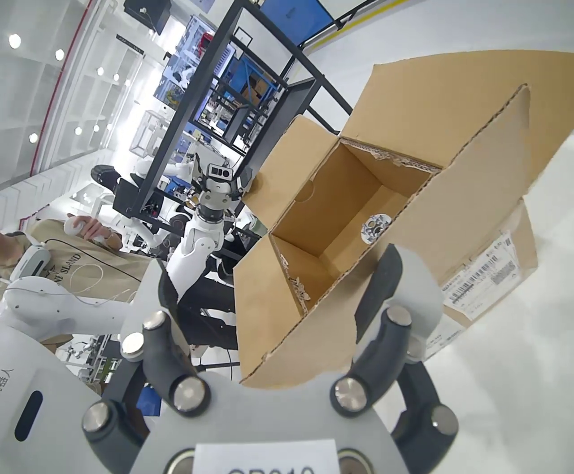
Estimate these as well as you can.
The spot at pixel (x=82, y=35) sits 130 in from the camera.
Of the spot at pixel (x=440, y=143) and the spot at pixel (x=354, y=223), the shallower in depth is the spot at pixel (x=440, y=143).
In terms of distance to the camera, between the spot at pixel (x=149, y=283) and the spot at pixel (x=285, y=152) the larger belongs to the spot at pixel (x=285, y=152).
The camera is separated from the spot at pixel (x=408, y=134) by 10 in.
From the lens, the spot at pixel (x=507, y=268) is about 8 in away.
